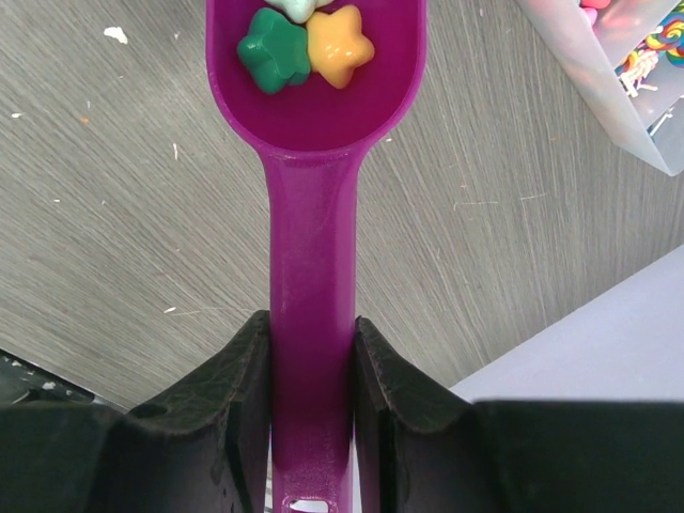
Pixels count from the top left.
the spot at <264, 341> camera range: 4.4 inches
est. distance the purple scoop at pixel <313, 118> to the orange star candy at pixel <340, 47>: 0.8 inches
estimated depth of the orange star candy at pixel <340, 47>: 5.0 inches
